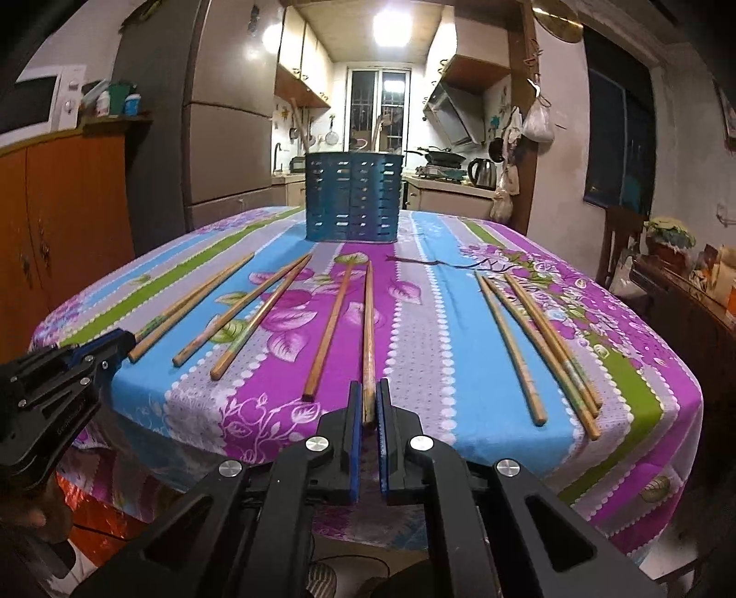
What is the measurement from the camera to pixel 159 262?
351 millimetres

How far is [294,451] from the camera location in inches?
2.92

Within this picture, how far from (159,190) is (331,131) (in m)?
2.898

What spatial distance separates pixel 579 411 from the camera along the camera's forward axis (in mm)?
127

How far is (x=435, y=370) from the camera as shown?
0.169 m

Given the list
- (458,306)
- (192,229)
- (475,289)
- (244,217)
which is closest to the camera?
(458,306)

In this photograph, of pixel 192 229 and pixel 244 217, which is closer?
pixel 244 217

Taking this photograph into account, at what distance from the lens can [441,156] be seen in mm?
1948

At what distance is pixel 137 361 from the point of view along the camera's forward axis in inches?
6.01

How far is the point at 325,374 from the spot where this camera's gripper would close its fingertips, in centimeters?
4.1

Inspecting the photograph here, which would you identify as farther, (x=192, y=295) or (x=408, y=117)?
(x=408, y=117)

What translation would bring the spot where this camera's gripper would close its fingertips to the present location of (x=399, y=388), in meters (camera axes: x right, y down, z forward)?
(0.017, 0.005, 0.025)

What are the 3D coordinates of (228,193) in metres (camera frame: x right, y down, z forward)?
(-0.514, -0.449, 0.901)

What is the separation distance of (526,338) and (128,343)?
0.310 meters

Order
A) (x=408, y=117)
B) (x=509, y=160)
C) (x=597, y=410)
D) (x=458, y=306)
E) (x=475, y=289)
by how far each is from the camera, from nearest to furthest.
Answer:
1. (x=597, y=410)
2. (x=458, y=306)
3. (x=475, y=289)
4. (x=509, y=160)
5. (x=408, y=117)

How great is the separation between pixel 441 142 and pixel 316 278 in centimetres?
341.1

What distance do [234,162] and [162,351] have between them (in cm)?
100.1

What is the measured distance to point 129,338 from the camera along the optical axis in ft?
0.516

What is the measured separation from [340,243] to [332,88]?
340.2 centimetres

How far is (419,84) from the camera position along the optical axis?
2.600m

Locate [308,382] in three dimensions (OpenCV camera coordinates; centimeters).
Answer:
(-3.2, 3.7, 15.0)

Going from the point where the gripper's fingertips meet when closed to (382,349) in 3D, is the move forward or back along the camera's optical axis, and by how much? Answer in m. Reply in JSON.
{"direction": "forward", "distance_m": 0.058}

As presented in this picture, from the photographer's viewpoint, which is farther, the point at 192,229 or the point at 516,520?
the point at 192,229

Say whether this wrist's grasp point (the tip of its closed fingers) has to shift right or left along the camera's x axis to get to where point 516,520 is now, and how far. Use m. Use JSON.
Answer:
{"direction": "right", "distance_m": 0.034}

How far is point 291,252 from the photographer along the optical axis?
1.234 feet

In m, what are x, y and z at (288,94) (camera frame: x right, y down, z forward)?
(-0.777, -2.181, 2.126)

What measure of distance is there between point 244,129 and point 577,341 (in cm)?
122.2
